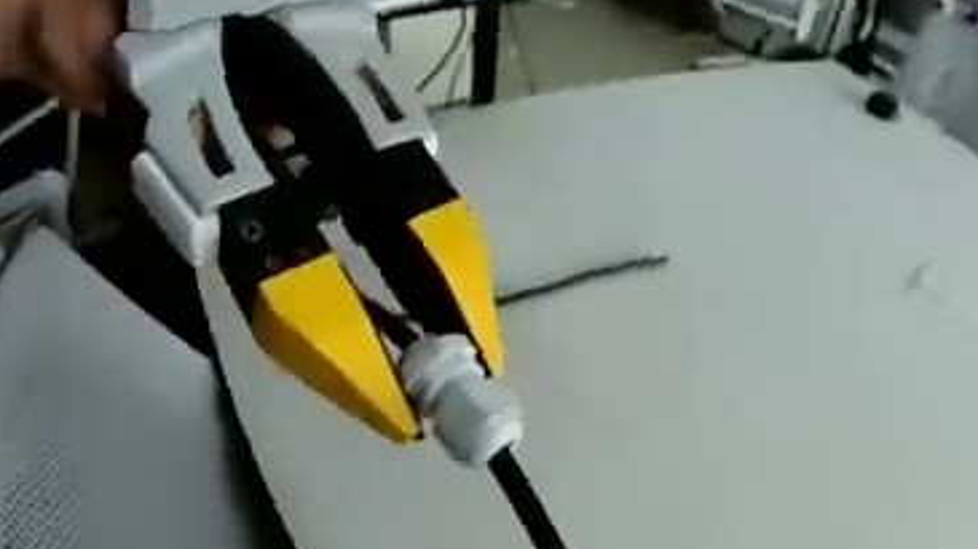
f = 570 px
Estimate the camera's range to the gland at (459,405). Close to 12.6 centimeters.
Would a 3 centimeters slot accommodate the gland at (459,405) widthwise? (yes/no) yes
